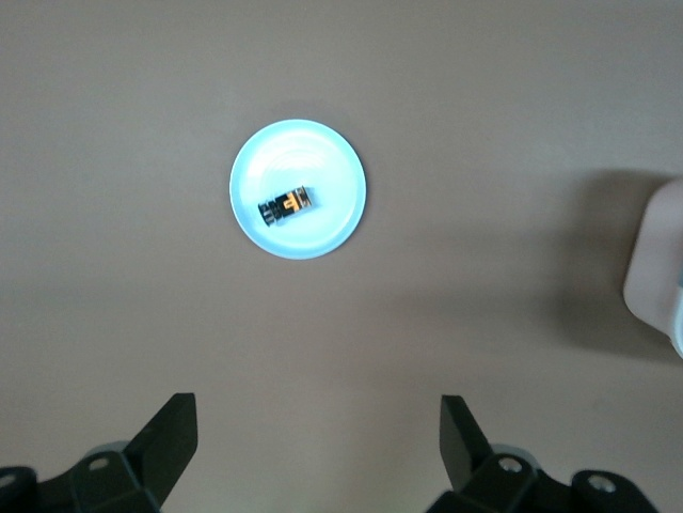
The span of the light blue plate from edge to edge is 19 centimeters.
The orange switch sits 54 centimeters from the camera.
